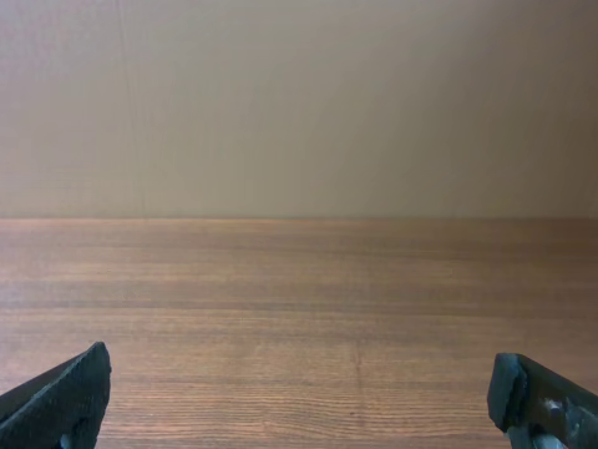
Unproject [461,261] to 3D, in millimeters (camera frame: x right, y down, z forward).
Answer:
(209, 47, 514)

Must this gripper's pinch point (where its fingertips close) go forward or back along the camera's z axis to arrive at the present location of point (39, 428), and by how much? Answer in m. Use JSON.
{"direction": "back", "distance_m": 0.023}

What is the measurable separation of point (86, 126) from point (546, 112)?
65.8cm

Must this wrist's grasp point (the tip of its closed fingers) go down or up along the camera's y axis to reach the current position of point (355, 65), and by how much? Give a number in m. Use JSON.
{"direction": "up", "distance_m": 0.249}

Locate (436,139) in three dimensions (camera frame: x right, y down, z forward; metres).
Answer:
(0.202, -0.125, 0.586)

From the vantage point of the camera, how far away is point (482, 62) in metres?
0.541

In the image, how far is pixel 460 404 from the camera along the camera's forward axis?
313 mm

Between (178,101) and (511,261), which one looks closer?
(511,261)

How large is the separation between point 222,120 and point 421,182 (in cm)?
31.0

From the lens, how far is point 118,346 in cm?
37.1

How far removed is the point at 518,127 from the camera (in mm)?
579

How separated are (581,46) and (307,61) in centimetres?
37.1

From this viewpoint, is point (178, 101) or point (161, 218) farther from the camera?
point (161, 218)

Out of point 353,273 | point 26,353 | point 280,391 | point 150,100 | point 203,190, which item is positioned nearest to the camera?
point 280,391

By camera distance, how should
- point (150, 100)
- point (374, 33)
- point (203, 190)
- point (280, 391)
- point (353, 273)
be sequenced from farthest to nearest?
point (203, 190) → point (150, 100) → point (374, 33) → point (353, 273) → point (280, 391)

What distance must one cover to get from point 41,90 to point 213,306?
0.397 meters

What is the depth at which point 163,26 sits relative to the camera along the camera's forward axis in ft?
1.707

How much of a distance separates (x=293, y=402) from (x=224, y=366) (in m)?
0.071

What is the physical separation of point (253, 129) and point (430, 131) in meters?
0.255

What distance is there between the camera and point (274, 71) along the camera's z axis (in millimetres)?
545

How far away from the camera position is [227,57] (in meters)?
0.537

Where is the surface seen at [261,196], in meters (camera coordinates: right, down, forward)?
(-0.058, -0.043, 0.623)

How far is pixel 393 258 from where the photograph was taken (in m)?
0.519

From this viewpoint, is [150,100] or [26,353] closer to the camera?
[26,353]

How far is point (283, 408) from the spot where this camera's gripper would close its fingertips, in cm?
24.1

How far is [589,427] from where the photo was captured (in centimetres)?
6.5

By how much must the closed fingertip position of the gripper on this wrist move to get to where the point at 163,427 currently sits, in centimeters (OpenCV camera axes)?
(-10.0, 11.3, 20.1)
